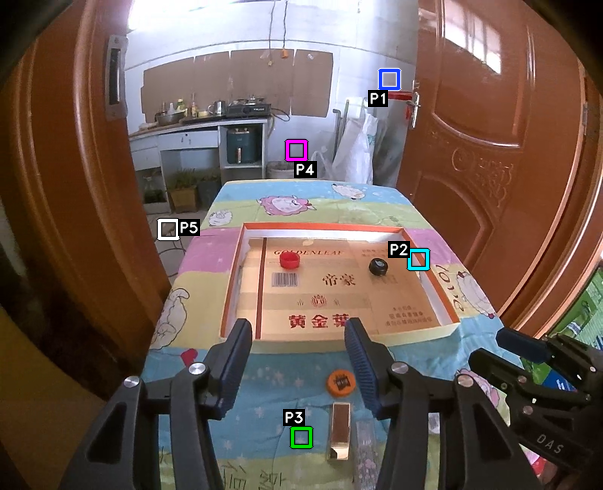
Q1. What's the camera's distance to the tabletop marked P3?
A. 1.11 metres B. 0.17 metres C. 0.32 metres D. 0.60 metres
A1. B

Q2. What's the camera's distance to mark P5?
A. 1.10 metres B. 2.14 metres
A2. A

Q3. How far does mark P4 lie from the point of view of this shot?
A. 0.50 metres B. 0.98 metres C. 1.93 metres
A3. C

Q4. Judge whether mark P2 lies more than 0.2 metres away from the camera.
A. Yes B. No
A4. A

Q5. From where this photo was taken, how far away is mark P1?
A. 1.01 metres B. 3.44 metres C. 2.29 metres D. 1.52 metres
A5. D

